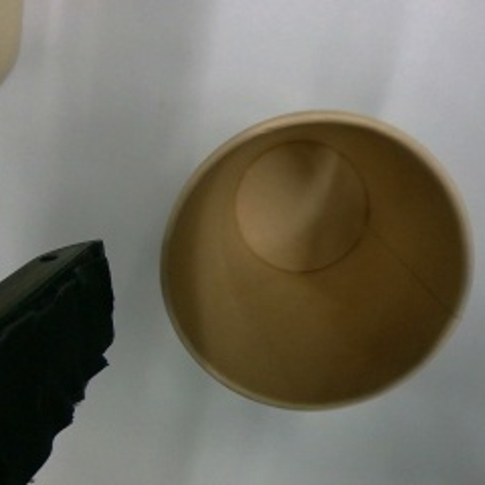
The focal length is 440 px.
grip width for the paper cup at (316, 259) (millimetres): 71
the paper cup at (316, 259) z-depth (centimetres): 18.3
